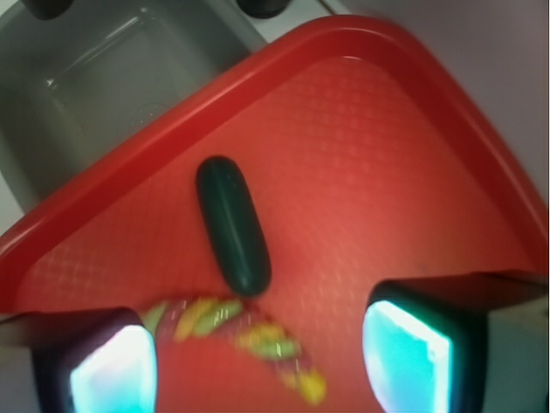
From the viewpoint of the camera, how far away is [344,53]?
0.166m

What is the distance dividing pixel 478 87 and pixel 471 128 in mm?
23

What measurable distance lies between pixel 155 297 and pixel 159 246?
2.6cm

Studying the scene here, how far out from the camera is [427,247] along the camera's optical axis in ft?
0.505

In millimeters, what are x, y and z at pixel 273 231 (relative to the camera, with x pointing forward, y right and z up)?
(153, 7, -11)

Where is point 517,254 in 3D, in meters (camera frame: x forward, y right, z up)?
(0.155, 0.152, -0.026)

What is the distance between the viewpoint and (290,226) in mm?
154

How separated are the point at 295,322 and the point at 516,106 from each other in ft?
0.537

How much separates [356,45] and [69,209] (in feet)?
0.611

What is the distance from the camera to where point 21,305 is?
0.145 m

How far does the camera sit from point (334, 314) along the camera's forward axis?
0.486ft

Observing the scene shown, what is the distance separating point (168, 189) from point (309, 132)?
0.086m

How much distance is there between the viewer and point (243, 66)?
6.10 inches

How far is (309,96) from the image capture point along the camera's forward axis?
0.164 m

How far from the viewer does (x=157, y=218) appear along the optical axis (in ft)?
0.498

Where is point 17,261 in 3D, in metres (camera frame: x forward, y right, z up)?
(0.143, -0.132, -0.027)

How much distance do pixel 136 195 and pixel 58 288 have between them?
6.5cm

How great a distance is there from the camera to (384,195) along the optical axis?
0.157m
